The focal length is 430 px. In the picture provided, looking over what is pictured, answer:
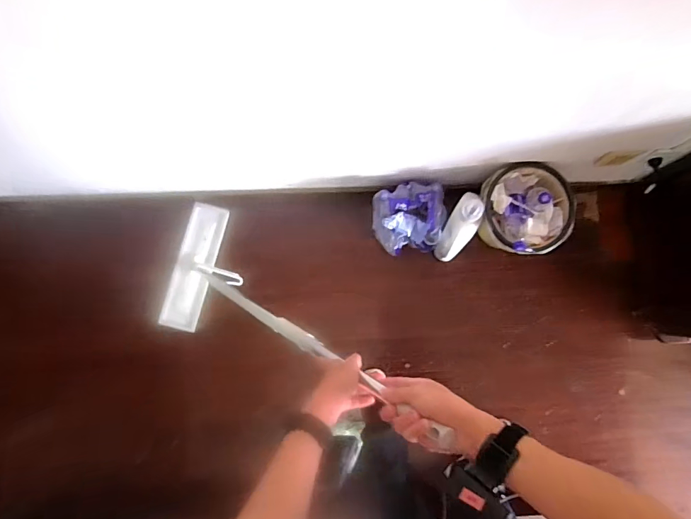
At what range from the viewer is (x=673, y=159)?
1065mm

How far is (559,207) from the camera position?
111.8 cm

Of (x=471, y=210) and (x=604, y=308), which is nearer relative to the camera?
(x=471, y=210)

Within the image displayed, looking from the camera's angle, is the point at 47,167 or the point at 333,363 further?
the point at 47,167

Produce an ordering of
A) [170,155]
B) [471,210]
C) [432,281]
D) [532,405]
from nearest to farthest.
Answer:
1. [471,210]
2. [532,405]
3. [432,281]
4. [170,155]

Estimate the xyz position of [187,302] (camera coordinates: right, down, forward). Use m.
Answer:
(-0.488, 0.144, 1.422)

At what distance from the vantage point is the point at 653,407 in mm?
1499

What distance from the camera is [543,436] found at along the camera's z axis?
1.251 m

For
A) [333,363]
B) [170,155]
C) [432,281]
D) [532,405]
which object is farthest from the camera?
[170,155]

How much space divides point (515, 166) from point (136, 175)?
1.370 m

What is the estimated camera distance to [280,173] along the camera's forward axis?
1649 millimetres

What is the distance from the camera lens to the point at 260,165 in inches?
65.84

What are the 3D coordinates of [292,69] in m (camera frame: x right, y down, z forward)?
(-0.158, -0.607, 1.471)

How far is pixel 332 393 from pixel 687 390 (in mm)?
1560

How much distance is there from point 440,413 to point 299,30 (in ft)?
4.304

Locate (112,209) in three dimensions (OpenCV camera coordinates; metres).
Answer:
(-0.876, -0.180, 1.788)

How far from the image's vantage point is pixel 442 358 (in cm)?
145.9

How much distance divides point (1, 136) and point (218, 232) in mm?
854

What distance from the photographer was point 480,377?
138.5 centimetres

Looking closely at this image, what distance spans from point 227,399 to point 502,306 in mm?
1171

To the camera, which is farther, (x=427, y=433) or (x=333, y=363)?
(x=333, y=363)

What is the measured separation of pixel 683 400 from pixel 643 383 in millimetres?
148

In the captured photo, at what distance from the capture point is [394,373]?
1319mm
